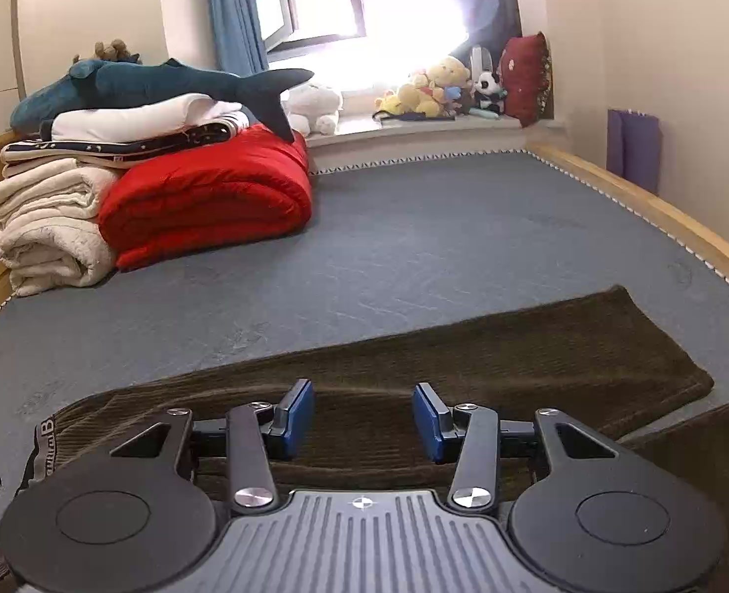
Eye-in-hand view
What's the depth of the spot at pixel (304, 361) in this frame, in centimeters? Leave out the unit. 46.4
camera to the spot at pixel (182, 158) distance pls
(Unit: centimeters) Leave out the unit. 78.4
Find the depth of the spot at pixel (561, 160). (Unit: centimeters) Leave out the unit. 105.9
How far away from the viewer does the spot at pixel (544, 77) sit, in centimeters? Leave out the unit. 110.2
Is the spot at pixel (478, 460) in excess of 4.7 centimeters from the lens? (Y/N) Y.
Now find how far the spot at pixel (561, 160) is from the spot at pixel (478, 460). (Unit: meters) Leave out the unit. 1.273
